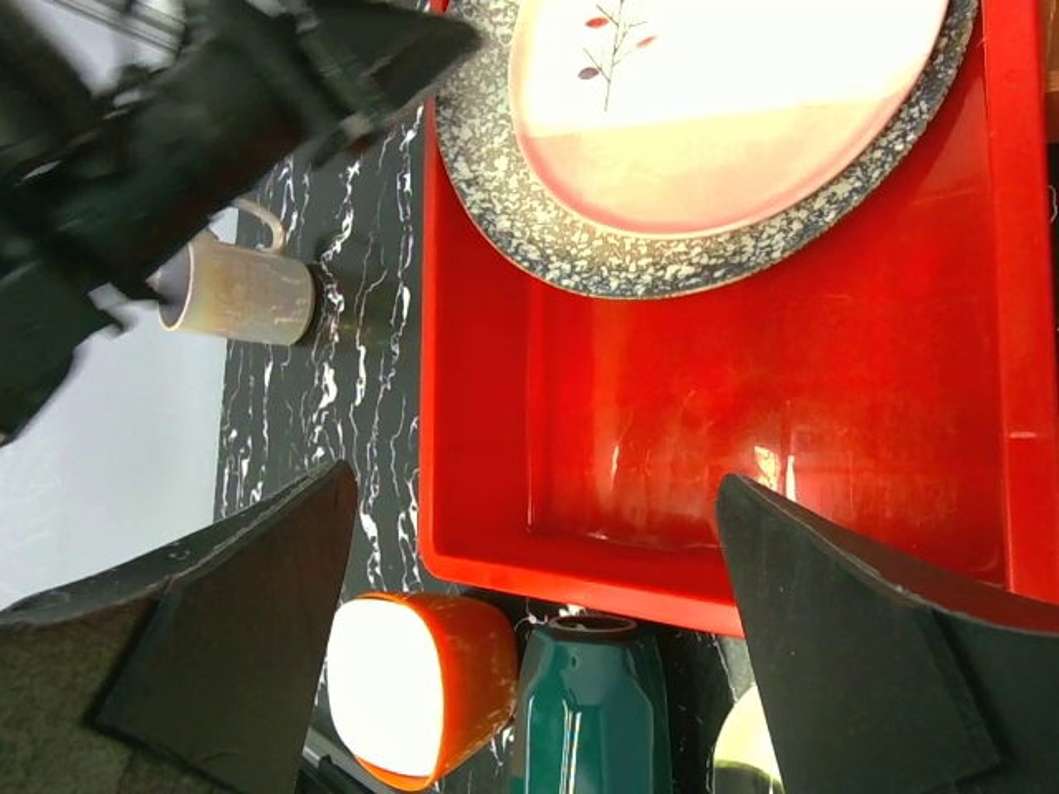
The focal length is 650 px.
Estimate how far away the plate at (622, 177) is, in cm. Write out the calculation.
Actual size ≈ 24.2 cm
Opposite edges: (442, 148), (907, 148)
Apparent size = 907 - 442 = 465 px
Depth = focal length * actual size / apparent size = 650 * 24.2 / 465 = 33.8 cm
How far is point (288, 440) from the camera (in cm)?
64.6
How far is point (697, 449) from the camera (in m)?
0.34
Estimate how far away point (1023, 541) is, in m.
0.19
